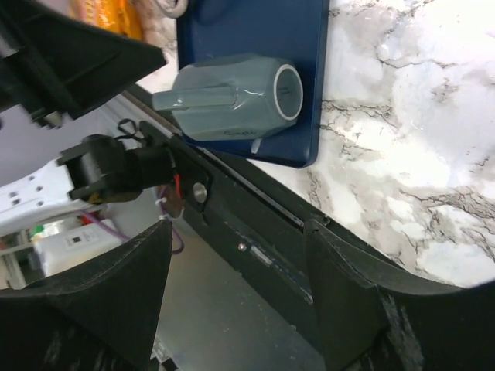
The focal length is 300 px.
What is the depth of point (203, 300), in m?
0.514
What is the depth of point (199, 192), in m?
0.446
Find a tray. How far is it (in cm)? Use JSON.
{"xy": [282, 28], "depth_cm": 29.3}
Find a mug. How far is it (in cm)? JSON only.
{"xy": [246, 96], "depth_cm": 25.1}
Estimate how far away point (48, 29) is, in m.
0.195
